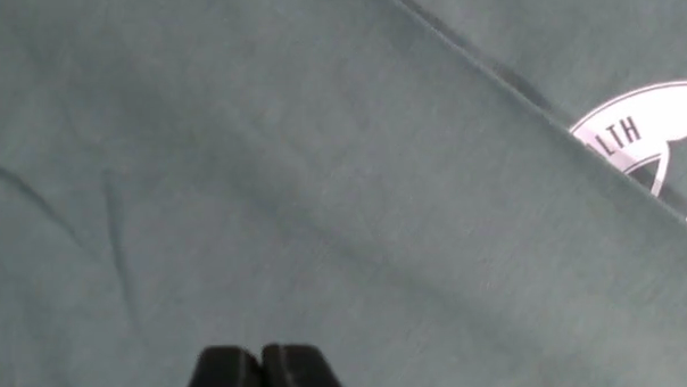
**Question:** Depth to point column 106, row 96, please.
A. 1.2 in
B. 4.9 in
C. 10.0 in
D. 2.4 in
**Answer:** C

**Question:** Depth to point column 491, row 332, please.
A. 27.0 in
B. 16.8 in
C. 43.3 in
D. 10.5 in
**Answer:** D

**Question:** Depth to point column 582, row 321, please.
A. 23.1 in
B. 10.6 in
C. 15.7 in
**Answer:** B

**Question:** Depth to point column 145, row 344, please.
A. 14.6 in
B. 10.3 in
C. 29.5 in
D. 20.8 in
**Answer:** B

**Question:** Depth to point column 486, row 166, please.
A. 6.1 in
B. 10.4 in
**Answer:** B

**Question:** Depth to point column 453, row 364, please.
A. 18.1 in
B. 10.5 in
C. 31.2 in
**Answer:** B

